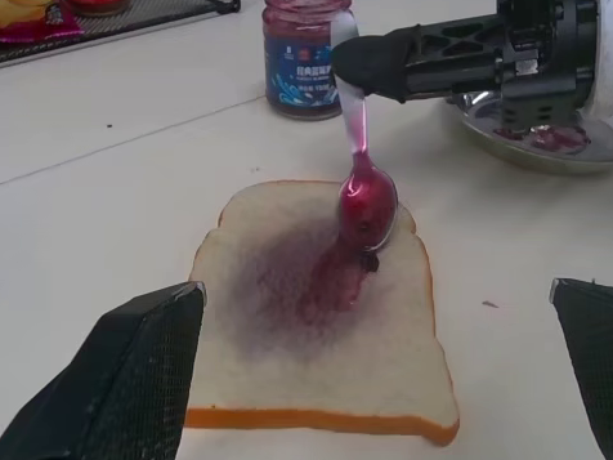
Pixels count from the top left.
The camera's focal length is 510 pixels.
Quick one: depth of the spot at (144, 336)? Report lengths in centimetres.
Roughly 7.4 centimetres from the viewpoint.
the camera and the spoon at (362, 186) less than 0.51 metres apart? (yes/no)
yes
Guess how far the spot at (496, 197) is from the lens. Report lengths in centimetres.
It's about 27.9 centimetres away.
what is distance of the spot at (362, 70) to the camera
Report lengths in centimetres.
Around 23.0 centimetres.
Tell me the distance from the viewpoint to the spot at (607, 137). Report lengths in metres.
About 0.319 metres.
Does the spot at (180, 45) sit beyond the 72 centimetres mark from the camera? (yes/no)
no
